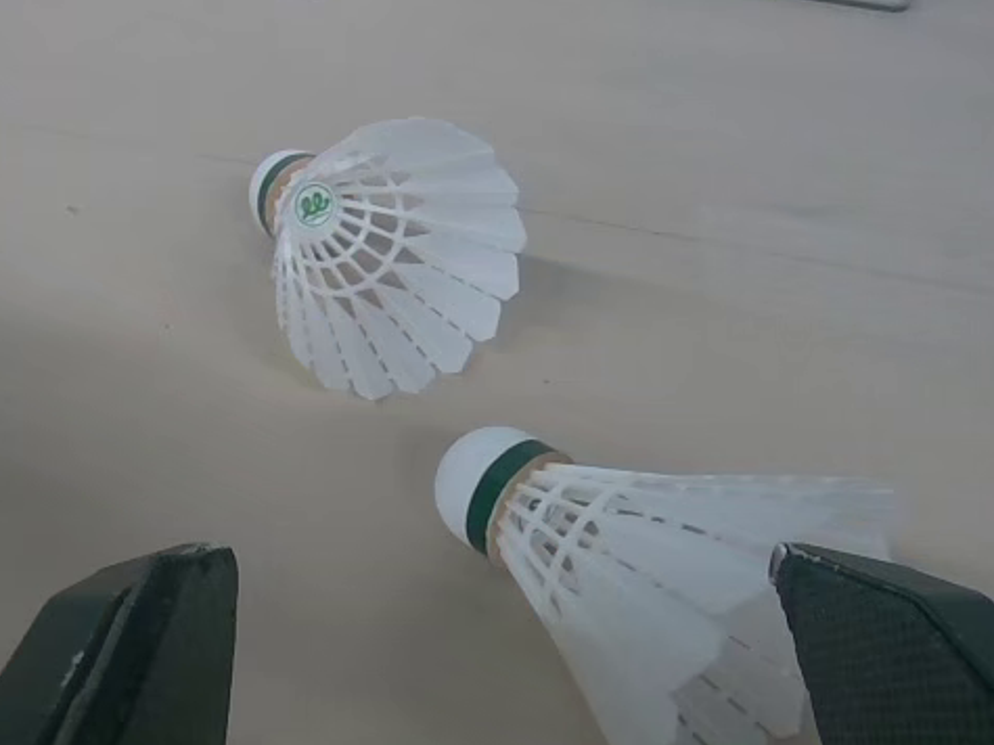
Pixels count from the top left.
width of the white shuttlecock at 398,235? Round it. Tell me briefly.
Side to side, the width of the white shuttlecock at 398,235 is about 6 centimeters.
Depth of the white shuttlecock at 398,235 from the viewer? Round it. Tell me briefly.
The white shuttlecock at 398,235 sits 20 centimeters from the camera.
